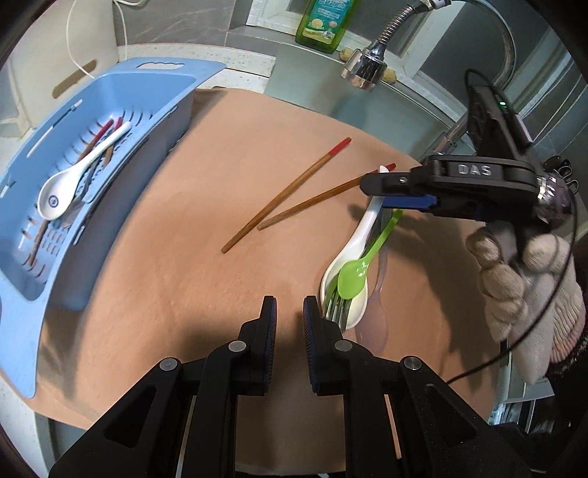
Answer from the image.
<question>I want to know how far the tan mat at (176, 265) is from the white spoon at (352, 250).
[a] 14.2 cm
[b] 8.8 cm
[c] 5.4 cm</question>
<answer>a</answer>
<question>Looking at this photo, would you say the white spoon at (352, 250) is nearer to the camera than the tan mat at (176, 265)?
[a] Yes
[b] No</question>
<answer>b</answer>
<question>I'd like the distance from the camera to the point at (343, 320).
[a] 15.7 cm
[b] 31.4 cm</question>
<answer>a</answer>
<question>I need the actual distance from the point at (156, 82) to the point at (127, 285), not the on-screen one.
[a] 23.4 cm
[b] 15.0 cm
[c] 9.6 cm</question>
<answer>a</answer>
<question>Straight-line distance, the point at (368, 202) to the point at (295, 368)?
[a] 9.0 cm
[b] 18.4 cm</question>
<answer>b</answer>
